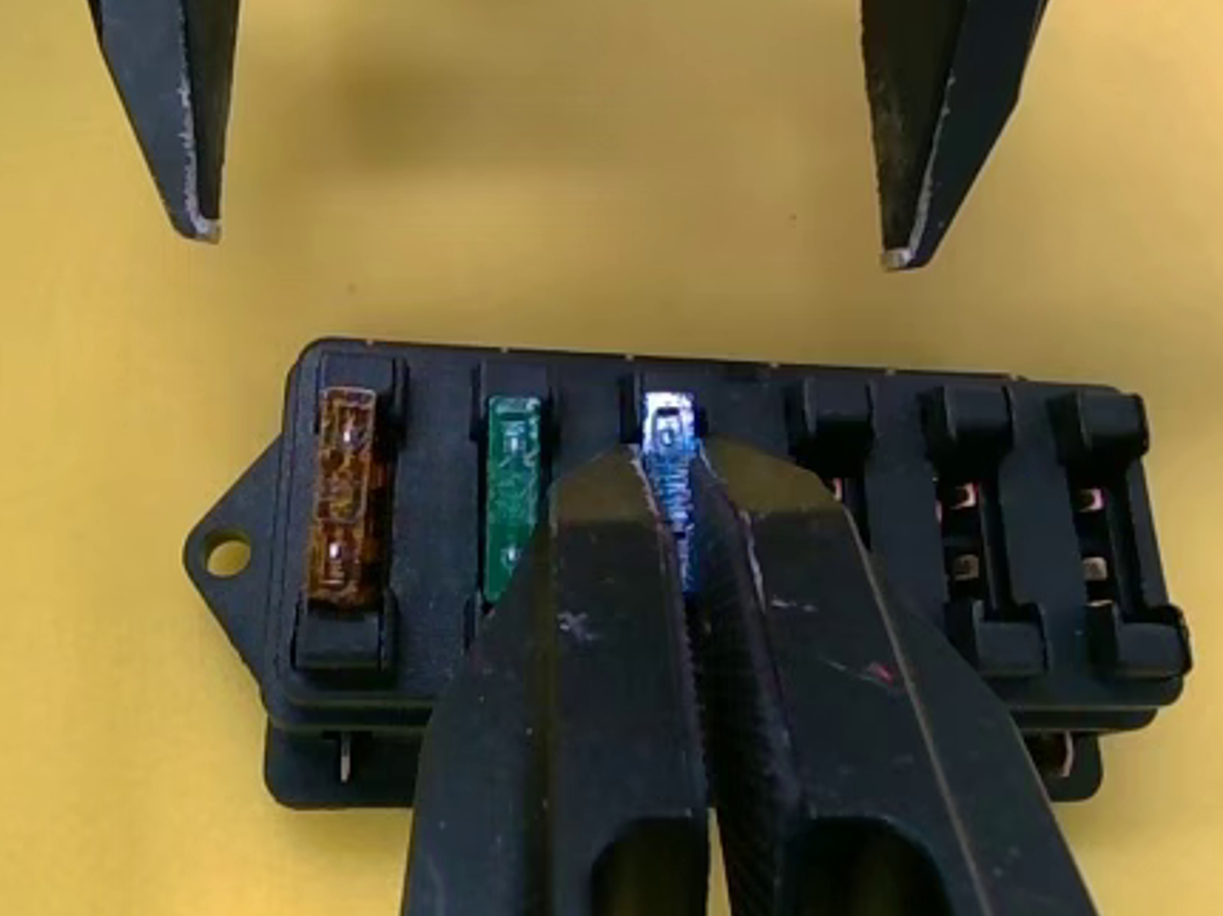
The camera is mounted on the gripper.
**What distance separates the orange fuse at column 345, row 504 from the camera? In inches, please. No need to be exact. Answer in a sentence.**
The z-distance from the camera to the orange fuse at column 345, row 504 is 4 inches.

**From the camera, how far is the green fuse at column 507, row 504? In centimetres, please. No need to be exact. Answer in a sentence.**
Looking through the camera, the green fuse at column 507, row 504 is about 11 centimetres away.

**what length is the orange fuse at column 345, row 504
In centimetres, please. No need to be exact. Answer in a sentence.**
Based on the photo, the length of the orange fuse at column 345, row 504 is estimated at 2 centimetres.

